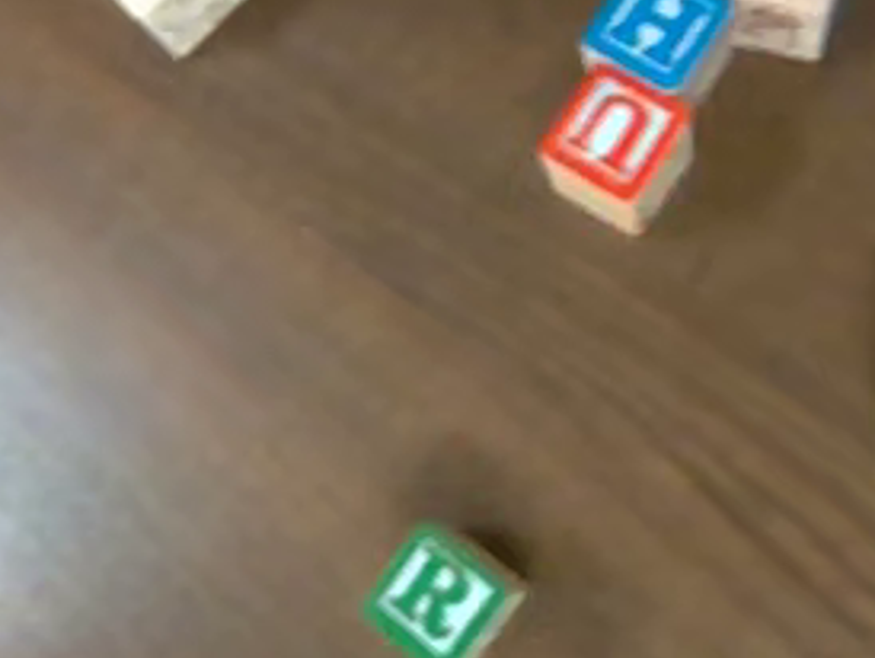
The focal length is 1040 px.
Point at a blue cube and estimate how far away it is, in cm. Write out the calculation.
Pixel: (659, 30)
Endpoints: (607, 3), (722, 60)
Apparent size = √((722 − 607)² + (60 − 3)²) = 128 px
Real size ≈ 3.5 cm
Depth = focal length × real size / apparent size = 1040 × 3.5 / 128 = 28.4 cm
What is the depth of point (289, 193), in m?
0.33
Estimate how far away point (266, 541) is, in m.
0.31
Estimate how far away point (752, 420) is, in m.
0.29
